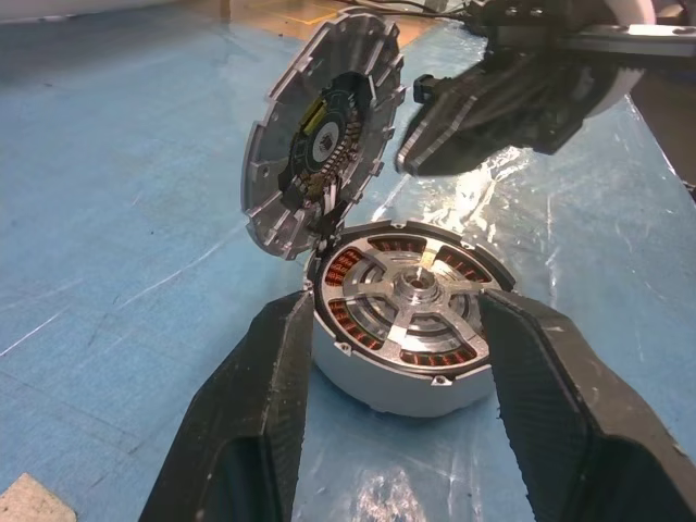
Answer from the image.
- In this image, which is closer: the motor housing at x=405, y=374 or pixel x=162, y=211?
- The motor housing at x=405, y=374.
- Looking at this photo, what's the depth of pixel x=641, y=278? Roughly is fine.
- 26 centimetres.
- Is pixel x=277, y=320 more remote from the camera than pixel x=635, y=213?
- Nope.
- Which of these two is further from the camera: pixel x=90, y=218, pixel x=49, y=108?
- Pixel x=49, y=108.
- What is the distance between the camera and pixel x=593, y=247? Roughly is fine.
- 28 centimetres.
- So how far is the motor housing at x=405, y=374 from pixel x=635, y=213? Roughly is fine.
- 29 centimetres.
